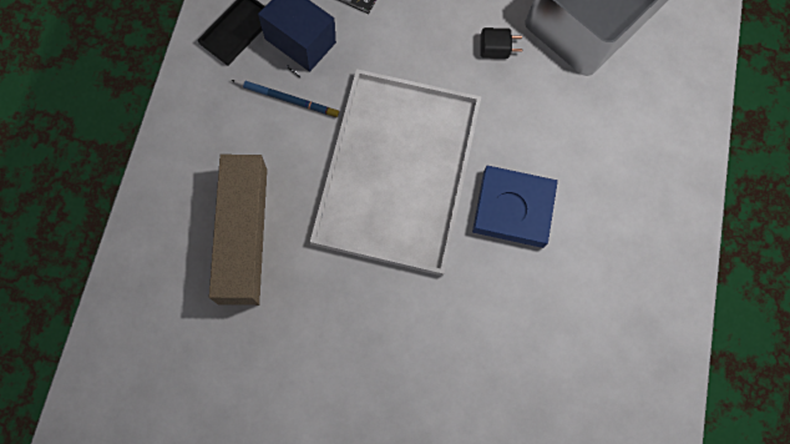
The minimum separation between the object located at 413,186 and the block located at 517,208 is 2 centimeters.
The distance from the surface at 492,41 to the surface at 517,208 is 23 centimeters.
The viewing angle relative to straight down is 15 degrees.
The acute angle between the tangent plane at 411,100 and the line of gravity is 90 degrees.
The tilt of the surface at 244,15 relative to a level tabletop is 0 degrees.
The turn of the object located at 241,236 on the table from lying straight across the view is 90 degrees.
